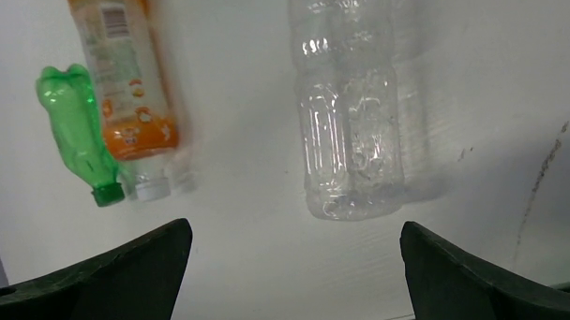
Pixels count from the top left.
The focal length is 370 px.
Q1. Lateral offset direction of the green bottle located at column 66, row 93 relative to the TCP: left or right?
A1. Left.

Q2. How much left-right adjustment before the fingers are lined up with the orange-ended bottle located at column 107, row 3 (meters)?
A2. Left 0.174 m.

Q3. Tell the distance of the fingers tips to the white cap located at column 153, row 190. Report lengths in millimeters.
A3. 236 mm.

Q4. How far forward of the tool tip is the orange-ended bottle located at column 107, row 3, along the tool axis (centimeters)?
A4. 24.7 cm.

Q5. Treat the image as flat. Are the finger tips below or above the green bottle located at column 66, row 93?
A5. Below.

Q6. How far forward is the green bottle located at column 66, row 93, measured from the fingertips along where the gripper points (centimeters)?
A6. 24.5 cm.

